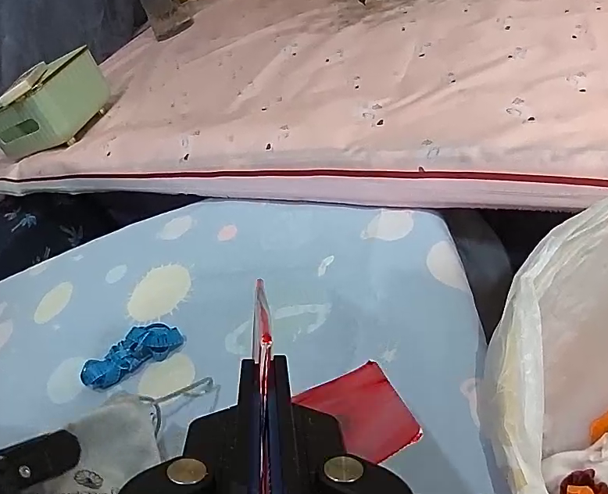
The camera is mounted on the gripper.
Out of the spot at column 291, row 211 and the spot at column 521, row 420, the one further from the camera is the spot at column 291, row 211.
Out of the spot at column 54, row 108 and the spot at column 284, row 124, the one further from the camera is the spot at column 54, row 108.
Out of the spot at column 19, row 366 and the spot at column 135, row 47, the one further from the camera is the spot at column 135, row 47.
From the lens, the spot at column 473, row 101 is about 37 cm away.
